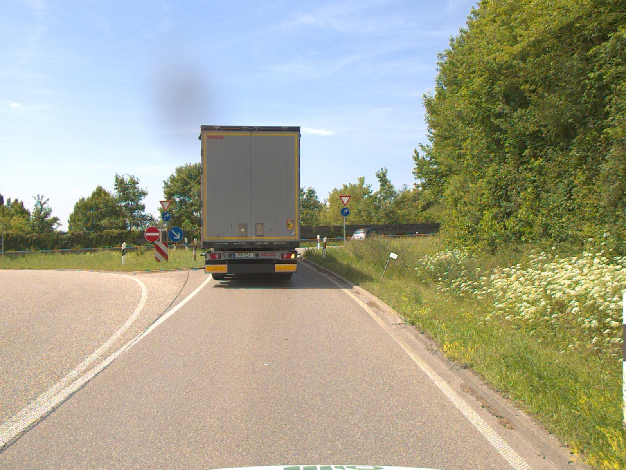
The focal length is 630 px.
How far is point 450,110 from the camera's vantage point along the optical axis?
1035 inches

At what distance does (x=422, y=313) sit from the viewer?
33.4 ft

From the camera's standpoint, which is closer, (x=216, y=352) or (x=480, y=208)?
(x=216, y=352)

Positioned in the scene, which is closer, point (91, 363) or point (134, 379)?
point (134, 379)

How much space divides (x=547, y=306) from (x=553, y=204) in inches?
233

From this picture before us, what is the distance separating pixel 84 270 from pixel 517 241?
17.7 meters

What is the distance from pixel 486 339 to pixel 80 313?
295 inches

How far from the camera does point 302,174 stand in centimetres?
1614

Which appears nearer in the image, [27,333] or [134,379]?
[134,379]

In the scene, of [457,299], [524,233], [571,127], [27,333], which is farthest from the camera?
[524,233]

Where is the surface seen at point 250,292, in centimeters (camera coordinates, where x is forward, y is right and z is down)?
(1540, -154, 133)

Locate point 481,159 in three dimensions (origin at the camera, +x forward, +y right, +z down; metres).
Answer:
(21.57, 5.71, -2.44)

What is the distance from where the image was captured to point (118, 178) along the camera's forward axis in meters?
65.9

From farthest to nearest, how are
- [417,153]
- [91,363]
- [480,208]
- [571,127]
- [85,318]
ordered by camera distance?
[417,153], [480,208], [571,127], [85,318], [91,363]

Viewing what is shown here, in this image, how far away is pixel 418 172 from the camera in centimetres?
4258

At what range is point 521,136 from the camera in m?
18.4

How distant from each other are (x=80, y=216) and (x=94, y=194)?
3097mm

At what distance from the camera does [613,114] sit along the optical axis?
39.6 feet

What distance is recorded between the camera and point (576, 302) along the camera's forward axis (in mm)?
9992

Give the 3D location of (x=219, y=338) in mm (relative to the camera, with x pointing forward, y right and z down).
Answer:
(8891, -1315, 1391)

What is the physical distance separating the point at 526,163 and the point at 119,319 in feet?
41.8

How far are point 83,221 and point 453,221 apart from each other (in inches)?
2084

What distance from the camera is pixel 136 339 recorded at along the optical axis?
8742 millimetres
